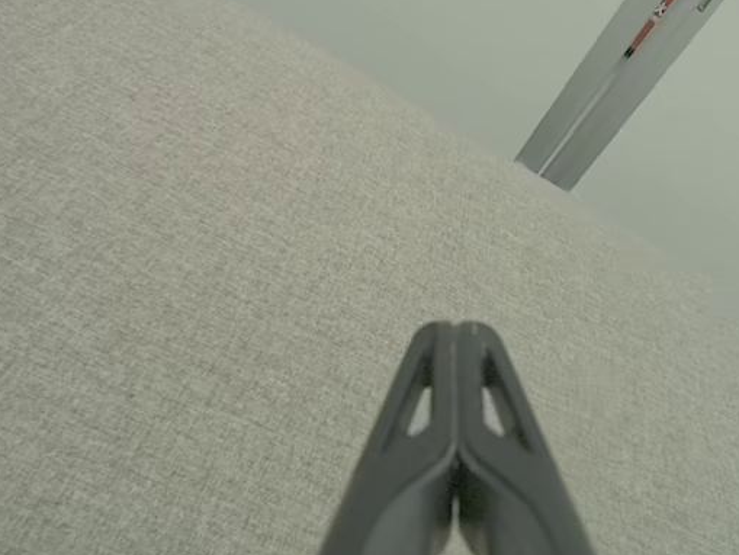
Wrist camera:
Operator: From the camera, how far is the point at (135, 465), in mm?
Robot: 192 millimeters
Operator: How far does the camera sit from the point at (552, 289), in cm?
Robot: 33.8 centimeters
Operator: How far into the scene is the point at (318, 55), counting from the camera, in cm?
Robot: 43.5 centimeters
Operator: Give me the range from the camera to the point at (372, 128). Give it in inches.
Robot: 15.0 inches
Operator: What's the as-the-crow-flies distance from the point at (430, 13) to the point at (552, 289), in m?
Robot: 0.468 meters
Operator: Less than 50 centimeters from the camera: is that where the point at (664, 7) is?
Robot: no
